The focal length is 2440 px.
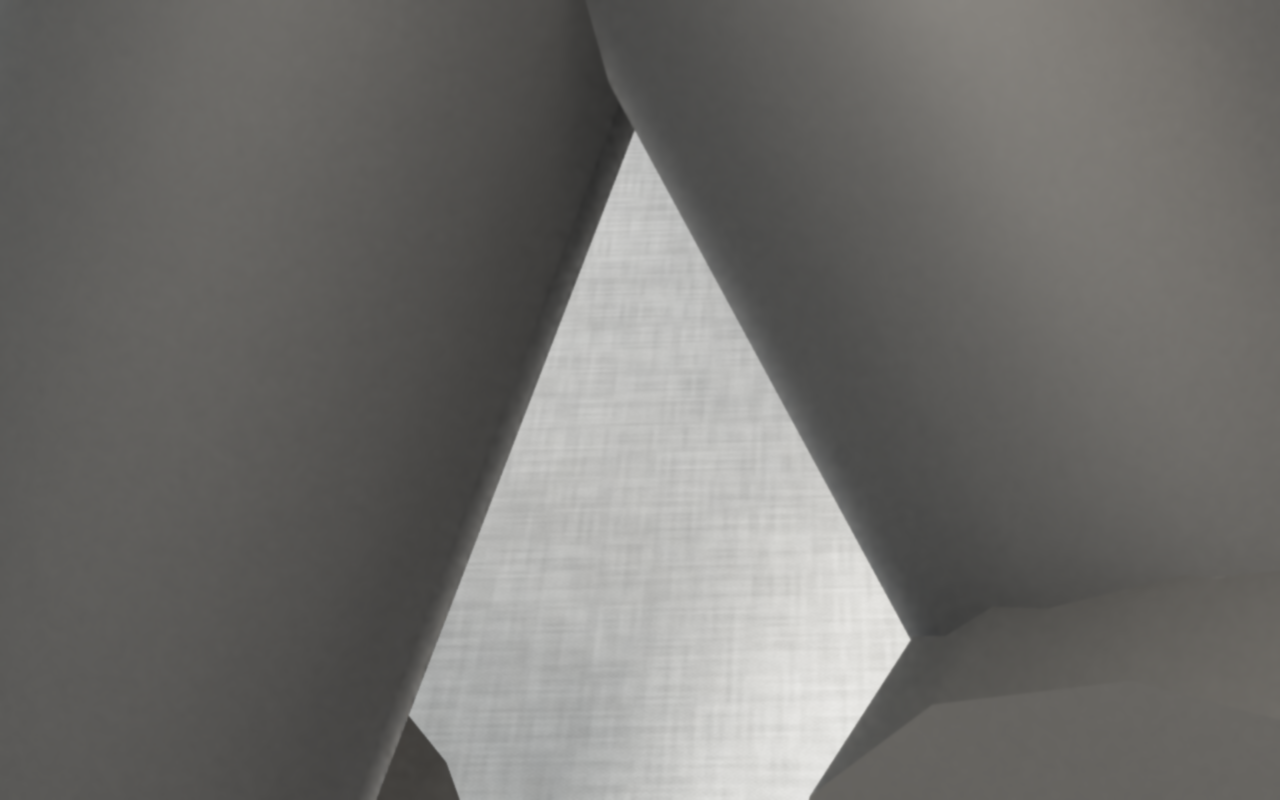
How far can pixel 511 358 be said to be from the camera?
0.281 m

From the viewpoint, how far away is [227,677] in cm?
28.6

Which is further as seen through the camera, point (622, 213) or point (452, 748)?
point (622, 213)

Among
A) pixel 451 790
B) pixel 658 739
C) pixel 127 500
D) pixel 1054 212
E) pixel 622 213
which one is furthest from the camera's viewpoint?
pixel 622 213

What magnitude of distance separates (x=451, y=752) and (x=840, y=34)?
38.3 cm

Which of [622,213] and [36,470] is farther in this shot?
[622,213]

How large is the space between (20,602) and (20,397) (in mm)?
26

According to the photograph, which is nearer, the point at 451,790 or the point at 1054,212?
the point at 1054,212

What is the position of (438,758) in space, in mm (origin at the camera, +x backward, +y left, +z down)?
(-371, 31, 55)

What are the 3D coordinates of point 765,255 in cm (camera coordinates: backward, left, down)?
(-24.9, -1.3, -1.5)

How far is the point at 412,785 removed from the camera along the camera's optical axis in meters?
0.366

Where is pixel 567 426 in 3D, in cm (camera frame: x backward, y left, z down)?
(-70.4, 2.1, 0.8)

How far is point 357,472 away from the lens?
0.274 metres

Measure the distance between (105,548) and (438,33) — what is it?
0.074 m

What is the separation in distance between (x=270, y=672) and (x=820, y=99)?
0.102 metres

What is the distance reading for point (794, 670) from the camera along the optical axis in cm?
60.5

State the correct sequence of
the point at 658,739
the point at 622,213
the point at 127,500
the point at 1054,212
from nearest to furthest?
the point at 1054,212 < the point at 127,500 < the point at 658,739 < the point at 622,213

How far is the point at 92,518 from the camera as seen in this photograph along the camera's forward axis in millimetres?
273

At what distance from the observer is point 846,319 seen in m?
0.246

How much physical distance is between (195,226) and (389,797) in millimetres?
133

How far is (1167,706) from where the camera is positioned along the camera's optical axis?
9.07 inches

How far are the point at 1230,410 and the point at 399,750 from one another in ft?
0.548

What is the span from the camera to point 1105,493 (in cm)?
24.3
